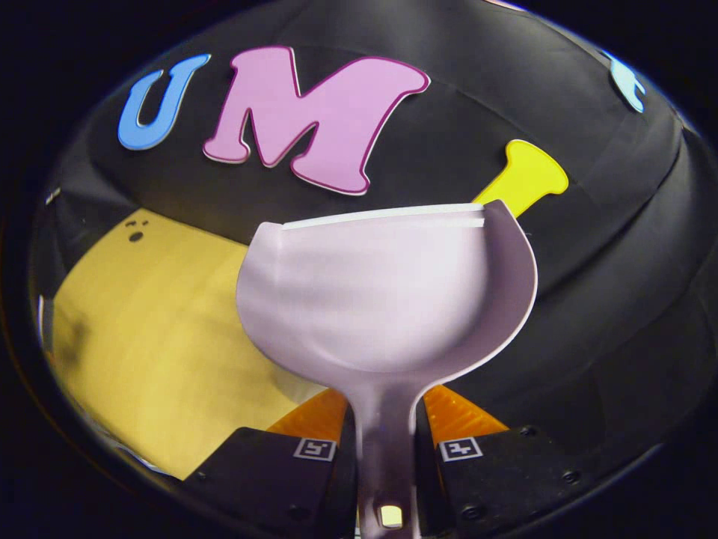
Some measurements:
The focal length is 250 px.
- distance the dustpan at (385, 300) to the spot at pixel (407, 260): 34mm
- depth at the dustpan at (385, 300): 153mm
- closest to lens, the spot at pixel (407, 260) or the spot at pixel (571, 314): The spot at pixel (407, 260)
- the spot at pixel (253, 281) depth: 159mm
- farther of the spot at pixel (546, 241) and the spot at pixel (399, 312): The spot at pixel (546, 241)
